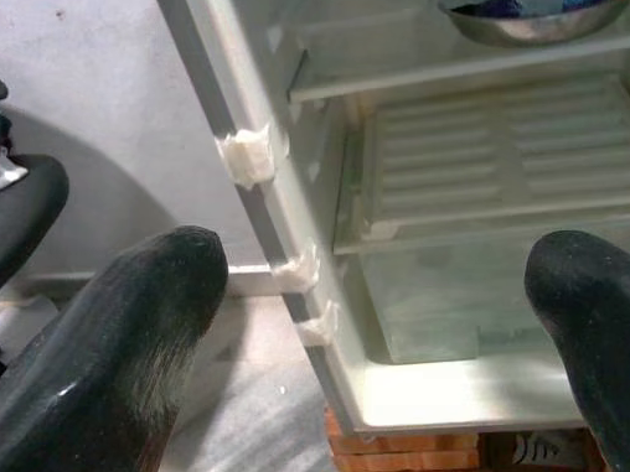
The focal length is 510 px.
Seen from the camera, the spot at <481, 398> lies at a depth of 0.612 m.
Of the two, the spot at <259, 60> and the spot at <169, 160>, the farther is the spot at <169, 160>.
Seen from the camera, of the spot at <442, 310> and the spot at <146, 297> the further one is the spot at <442, 310>.
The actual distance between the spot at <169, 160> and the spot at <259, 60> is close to 0.638 m.
